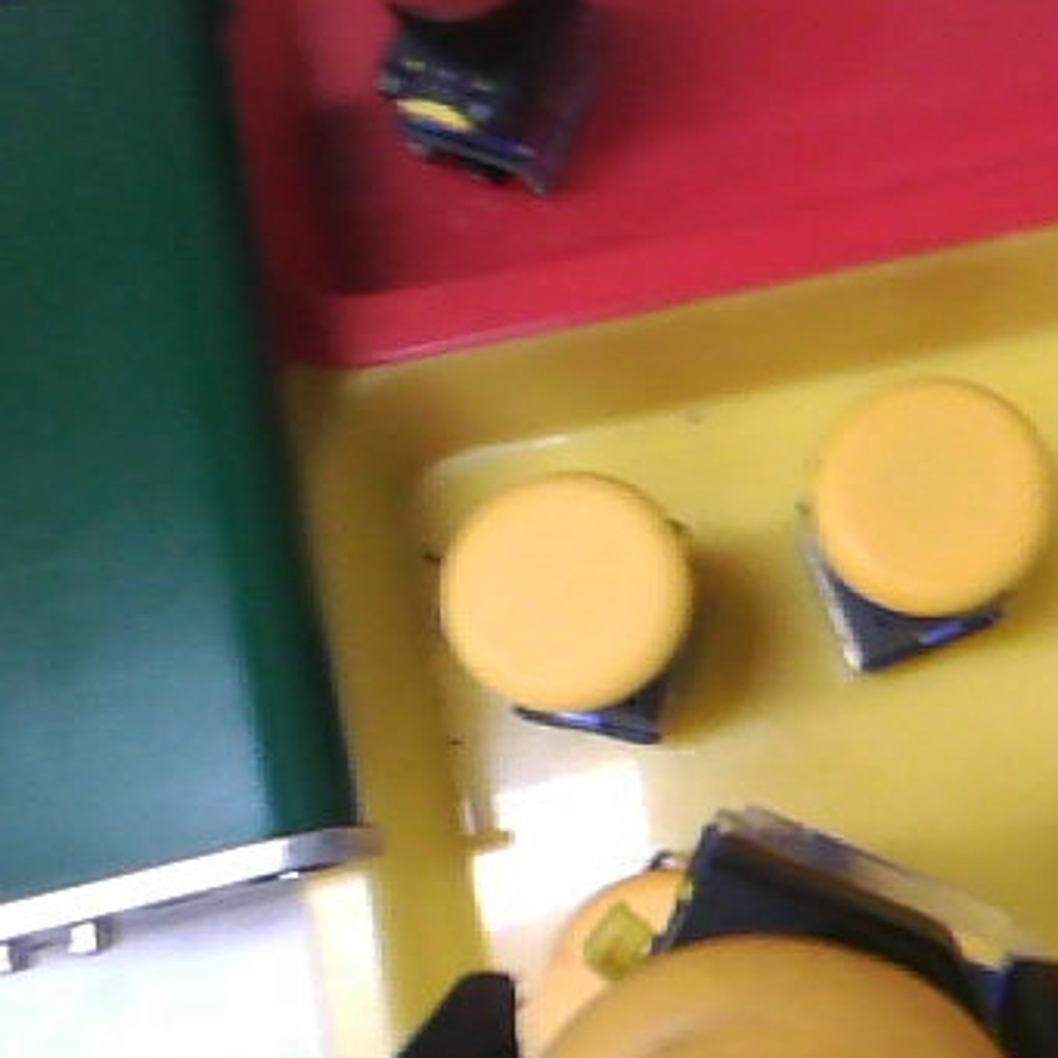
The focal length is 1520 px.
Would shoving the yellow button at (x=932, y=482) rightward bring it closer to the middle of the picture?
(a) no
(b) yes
a
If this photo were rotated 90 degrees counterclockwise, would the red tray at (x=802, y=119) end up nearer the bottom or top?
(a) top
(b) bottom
a
